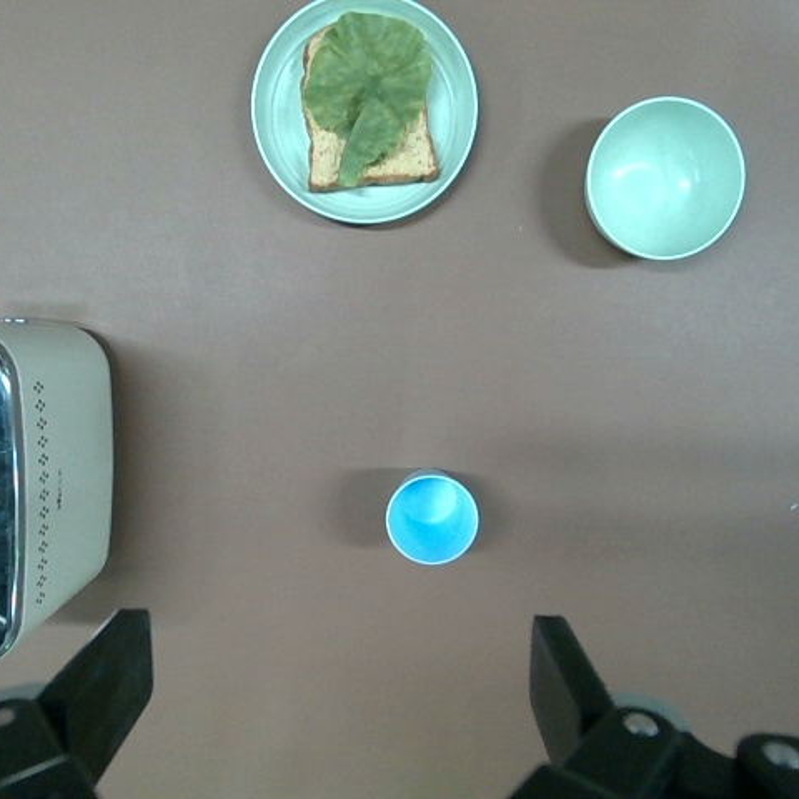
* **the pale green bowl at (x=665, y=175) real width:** 132 millimetres.
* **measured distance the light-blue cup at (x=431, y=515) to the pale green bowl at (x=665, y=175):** 377 millimetres.
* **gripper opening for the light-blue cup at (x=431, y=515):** 83 millimetres.
